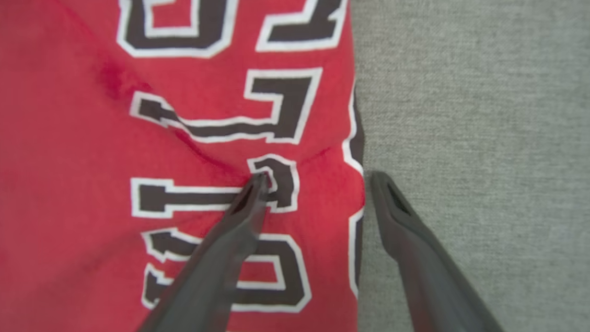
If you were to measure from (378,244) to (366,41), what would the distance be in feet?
0.249

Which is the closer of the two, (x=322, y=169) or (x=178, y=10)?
(x=178, y=10)

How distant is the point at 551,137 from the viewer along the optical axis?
3.37 inches

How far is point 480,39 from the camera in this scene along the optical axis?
0.279ft

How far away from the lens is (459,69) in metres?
0.087

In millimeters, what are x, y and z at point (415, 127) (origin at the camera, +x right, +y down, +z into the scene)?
(44, -14, 91)

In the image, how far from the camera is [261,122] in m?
0.078

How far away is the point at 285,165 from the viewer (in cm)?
8.8

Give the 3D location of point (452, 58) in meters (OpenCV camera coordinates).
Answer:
(0.056, -0.038, 0.087)

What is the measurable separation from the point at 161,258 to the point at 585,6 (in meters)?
0.176

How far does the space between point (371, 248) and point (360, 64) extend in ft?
0.227

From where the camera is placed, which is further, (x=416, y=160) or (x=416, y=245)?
(x=416, y=160)

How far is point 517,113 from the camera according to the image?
0.086 m

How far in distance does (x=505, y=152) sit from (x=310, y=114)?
73 millimetres

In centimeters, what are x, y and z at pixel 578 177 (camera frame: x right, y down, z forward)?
(10.5, 0.4, 8.6)

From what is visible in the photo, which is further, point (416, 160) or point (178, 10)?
point (416, 160)

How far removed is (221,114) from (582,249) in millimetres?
141

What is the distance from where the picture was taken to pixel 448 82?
0.088m

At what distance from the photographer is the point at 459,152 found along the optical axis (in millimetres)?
90

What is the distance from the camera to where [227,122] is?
0.079 meters

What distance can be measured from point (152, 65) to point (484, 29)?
11.0 cm
